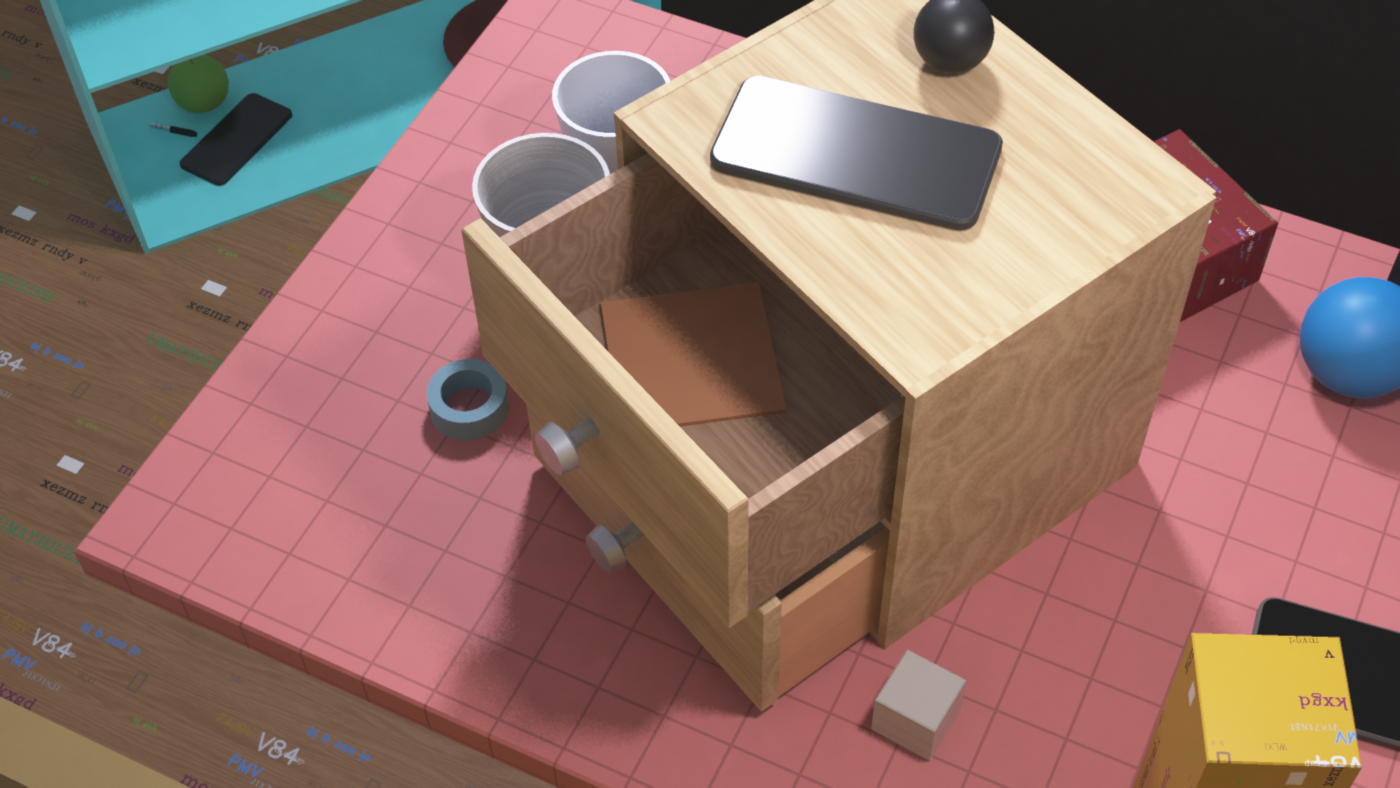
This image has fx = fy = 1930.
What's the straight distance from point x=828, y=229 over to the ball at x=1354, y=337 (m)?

0.374

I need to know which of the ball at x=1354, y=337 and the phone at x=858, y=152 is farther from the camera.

ball

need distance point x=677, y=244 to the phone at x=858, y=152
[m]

0.153

